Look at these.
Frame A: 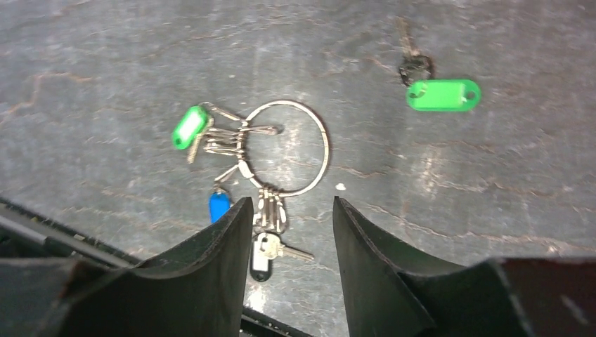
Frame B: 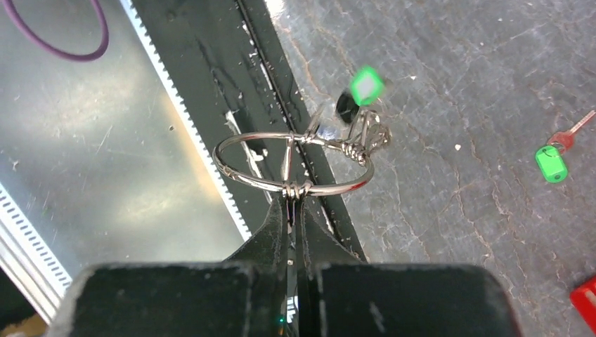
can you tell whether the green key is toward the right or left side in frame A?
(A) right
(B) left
B
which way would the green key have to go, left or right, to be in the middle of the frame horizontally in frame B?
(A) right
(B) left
B
